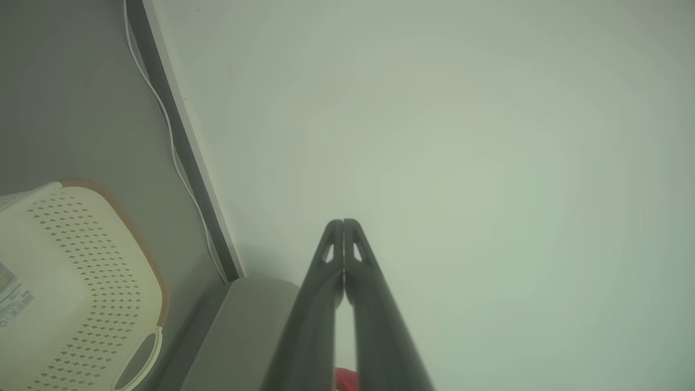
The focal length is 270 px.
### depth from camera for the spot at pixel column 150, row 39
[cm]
59.9 centimetres.

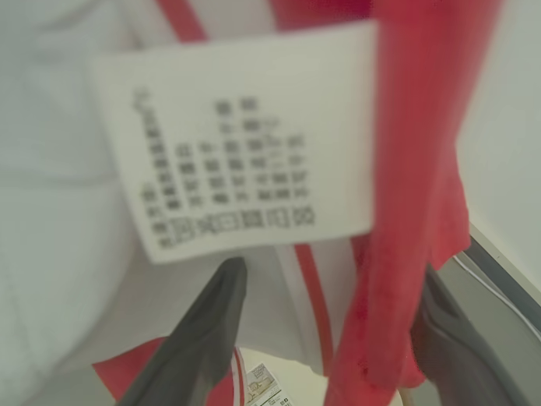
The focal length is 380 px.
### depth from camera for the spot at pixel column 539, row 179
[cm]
57.2 centimetres.

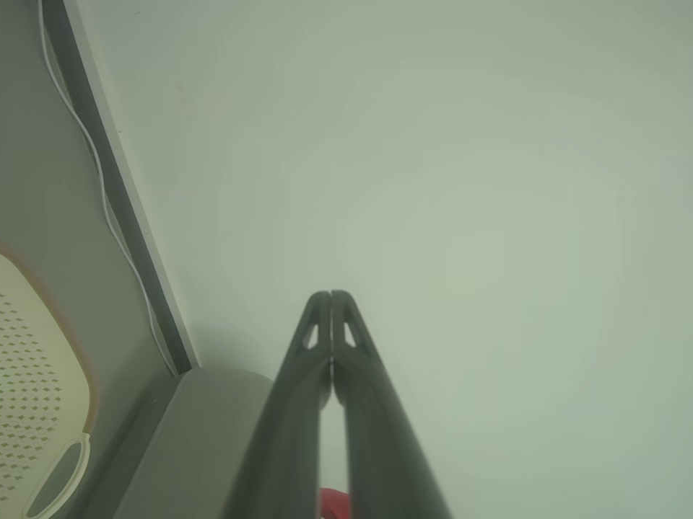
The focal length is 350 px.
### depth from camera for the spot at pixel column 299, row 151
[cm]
68.8 centimetres.

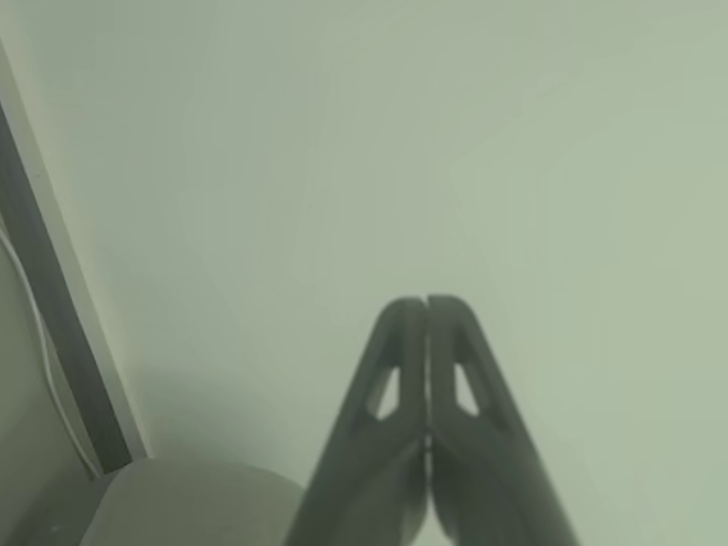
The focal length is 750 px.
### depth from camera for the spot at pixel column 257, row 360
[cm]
92.2 centimetres.

